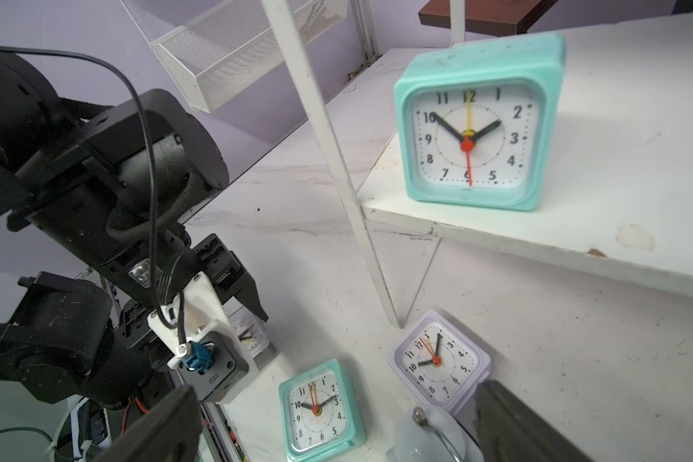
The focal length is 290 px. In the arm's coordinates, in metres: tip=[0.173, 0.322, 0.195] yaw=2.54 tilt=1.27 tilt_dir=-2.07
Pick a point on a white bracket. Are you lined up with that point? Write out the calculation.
White bracket: pixel (202, 302)
Going straight down, the gripper lands at: (392, 458)
Gap right in the image ≈ -0.129 m
Gap up in the image ≈ 0.093 m
Image right, in the arm's axes = (cos(yaw), sin(yaw)) = (cos(2.54), sin(2.54)) = (-0.824, 0.566)
Image up, in the arm's axes = (-sin(yaw), cos(yaw)) = (-0.566, -0.824)
Move = gap right · image right + gap up · image up = -0.129 · (-0.824, 0.566) + 0.093 · (-0.566, -0.824) = (0.054, -0.150) m
Target = tip + move = (0.173, 0.322) + (0.054, -0.150) = (0.227, 0.172) m
Length of the move = √(0.054² + (-0.150)²) = 0.159 m
Lined up (within 0.02 m)? 0.159 ≥ 0.02, so no
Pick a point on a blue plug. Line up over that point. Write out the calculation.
Blue plug: pixel (196, 364)
Going straight down, the gripper lands at: (392, 458)
Gap right in the image ≈ -0.116 m
Gap up in the image ≈ 0.047 m
Image right, in the arm's axes = (cos(yaw), sin(yaw)) = (cos(2.54), sin(2.54)) = (-0.824, 0.566)
Image up, in the arm's axes = (-sin(yaw), cos(yaw)) = (-0.566, -0.824)
Move = gap right · image right + gap up · image up = -0.116 · (-0.824, 0.566) + 0.047 · (-0.566, -0.824) = (0.069, -0.104) m
Target = tip + move = (0.173, 0.322) + (0.069, -0.104) = (0.242, 0.218) m
Length of the move = √(0.069² + (-0.104)²) = 0.125 m
Lined up before the move (within 0.02 m)? 0.125 ≥ 0.02, so no
